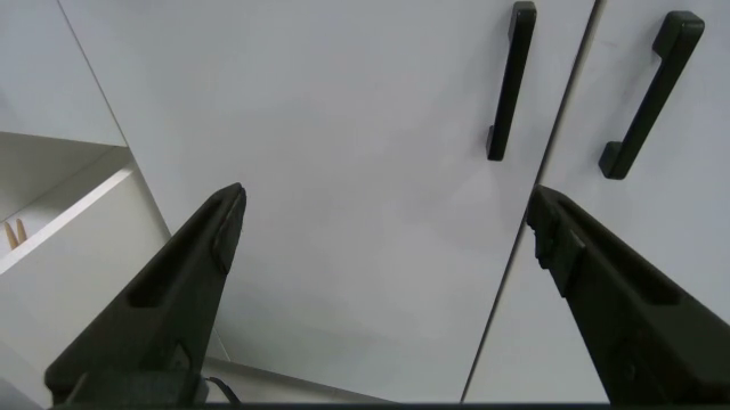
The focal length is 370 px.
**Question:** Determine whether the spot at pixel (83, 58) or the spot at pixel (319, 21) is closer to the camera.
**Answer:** spot at pixel (319, 21)

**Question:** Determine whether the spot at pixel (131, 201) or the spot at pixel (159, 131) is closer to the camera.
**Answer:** spot at pixel (159, 131)

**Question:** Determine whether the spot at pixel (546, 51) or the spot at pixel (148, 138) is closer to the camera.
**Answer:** spot at pixel (546, 51)

